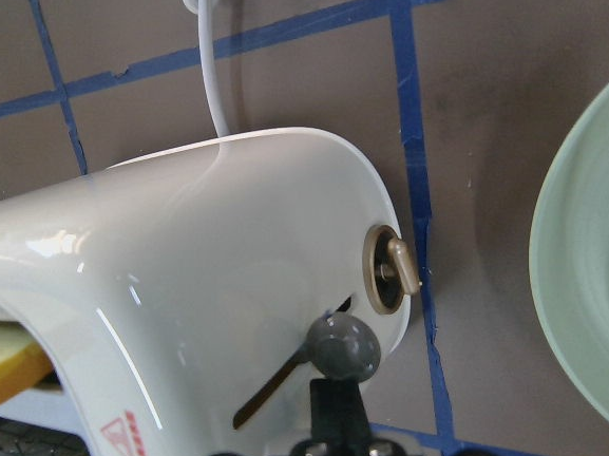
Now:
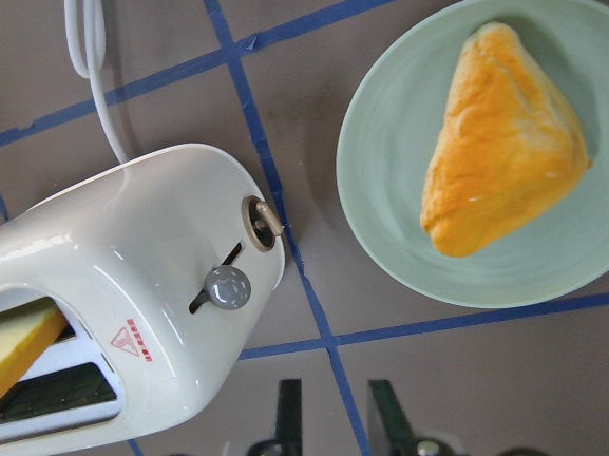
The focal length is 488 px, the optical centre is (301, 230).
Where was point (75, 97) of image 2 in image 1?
[179, 42]
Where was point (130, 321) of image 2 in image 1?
[129, 415]
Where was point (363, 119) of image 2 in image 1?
[605, 133]
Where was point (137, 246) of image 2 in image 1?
[171, 284]
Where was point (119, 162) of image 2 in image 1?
[217, 134]
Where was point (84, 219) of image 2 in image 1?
[107, 214]
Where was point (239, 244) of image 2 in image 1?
[349, 295]
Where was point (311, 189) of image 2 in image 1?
[476, 226]
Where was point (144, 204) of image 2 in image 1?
[208, 208]
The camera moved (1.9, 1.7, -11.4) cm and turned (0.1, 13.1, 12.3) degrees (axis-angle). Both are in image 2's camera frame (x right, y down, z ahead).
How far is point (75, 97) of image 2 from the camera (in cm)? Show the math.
In image 1: (179, 42)
Lens distortion: small
Without the rotation = (179, 42) rotated by (-0.1, -13.1, -12.3) degrees = (9, 70)
Shift in x = 9 - 75 = -66 px
Pixels from centre = 9 - 301 = -292 px
Depth = (focal length * move right - pixels from centre * move ahead) / shift = (488 * 1.9 - (-292) * (-11.4)) / (-66) = (927.2 - 3328.8) / (-66) = -2401.6 / (-66) = 36.4 cm
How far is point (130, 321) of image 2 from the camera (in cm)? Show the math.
In image 1: (129, 415)
Lens distortion: small
Without the rotation = (129, 415) rotated by (-0.1, -13.1, -12.3) degrees = (42, 484)
Shift in y = 484 - 321 = 163 px
Pixels from centre = 484 - 230 = 254 px
Depth = (focal length * move down - pixels from centre * move ahead) / shift = (488 * 1.7 - 254 * (-11.4)) / 163 = (829.6 - (-2895.6)) / 163 = 3725.2 / 163 = 22.9 cm
